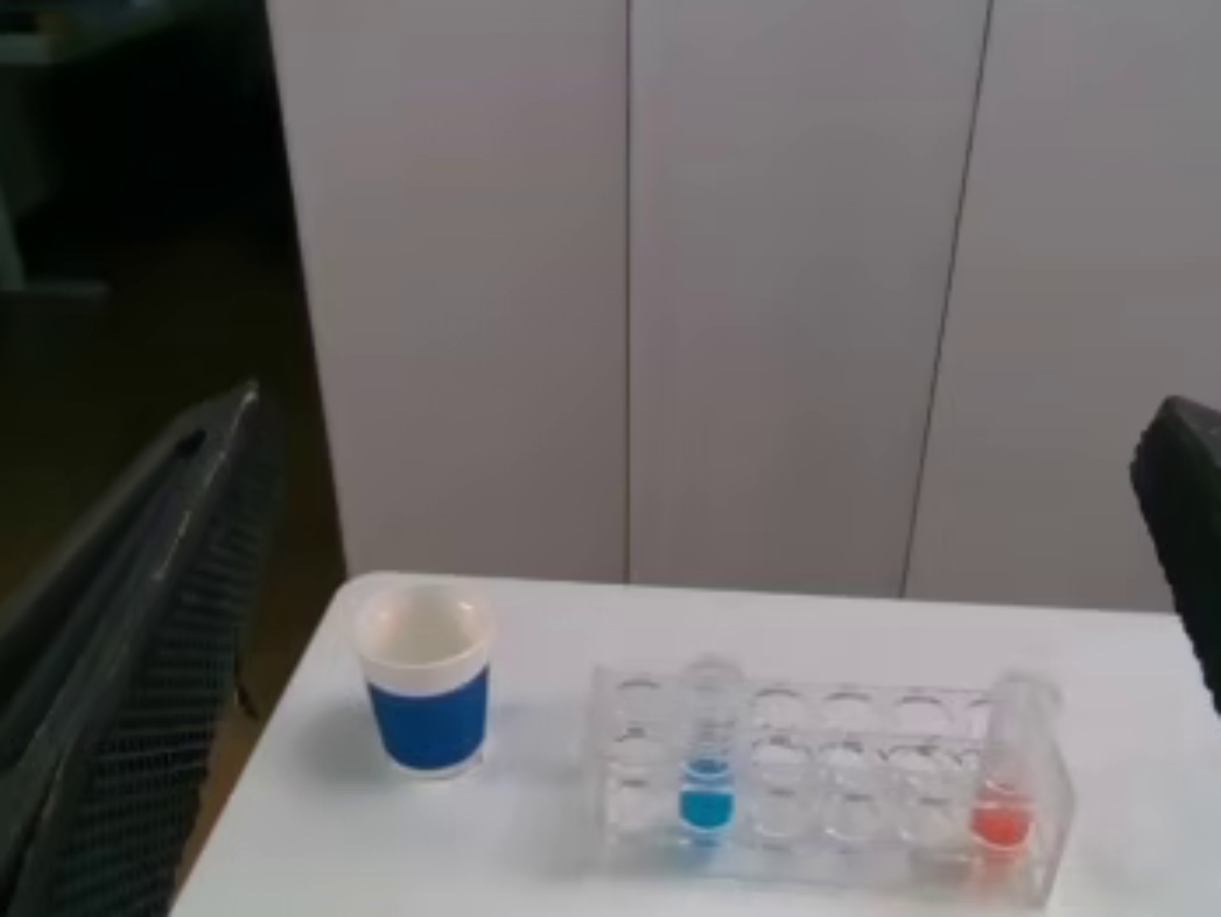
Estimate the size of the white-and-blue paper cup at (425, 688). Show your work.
Physical size ≈ 10.5 cm
Edges: (425, 586), (425, 775)
Apparent size = 775 − 586 = 189 px
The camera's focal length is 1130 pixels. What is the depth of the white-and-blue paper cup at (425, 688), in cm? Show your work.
Depth = focal length × physical size ÷ apparent size = 1130 × 10.5 ÷ 189 = 62.8 cm
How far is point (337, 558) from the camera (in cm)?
220.0
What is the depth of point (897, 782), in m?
0.552
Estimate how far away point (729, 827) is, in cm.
56.5
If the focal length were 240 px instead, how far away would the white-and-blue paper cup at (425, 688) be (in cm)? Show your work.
Depth = focal length × physical size ÷ apparent size = 240 × 10.5 ÷ 189 = 13.3 cm
